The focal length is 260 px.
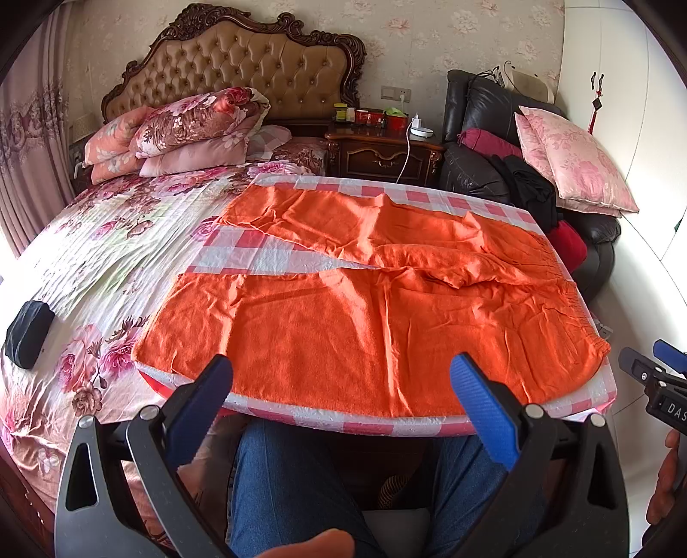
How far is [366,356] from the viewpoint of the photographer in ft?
1.00

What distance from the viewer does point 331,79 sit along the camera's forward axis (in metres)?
1.14

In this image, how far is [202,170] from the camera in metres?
1.03

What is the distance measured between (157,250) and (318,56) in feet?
4.25

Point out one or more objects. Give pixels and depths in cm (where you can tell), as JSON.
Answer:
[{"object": "floral bed", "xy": [86, 266]}, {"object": "nightstand", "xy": [382, 150], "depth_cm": 110.4}, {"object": "pink-and-white checked board", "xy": [266, 253], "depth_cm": 42.8}]

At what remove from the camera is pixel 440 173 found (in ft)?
3.68

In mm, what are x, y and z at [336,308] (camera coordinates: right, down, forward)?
(-8, 34, 342)

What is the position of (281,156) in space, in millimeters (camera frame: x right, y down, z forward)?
(-286, -582, 1105)

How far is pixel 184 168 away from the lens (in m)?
1.01

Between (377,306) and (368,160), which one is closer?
(377,306)

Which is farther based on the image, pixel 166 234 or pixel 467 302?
pixel 166 234

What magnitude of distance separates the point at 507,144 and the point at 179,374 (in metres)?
1.40

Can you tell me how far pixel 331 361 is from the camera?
30.2 centimetres

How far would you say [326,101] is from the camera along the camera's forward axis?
1234 mm

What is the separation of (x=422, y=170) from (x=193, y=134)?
1080mm

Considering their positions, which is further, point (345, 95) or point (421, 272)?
point (345, 95)

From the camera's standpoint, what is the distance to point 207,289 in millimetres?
373

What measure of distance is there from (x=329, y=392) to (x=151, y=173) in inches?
55.37
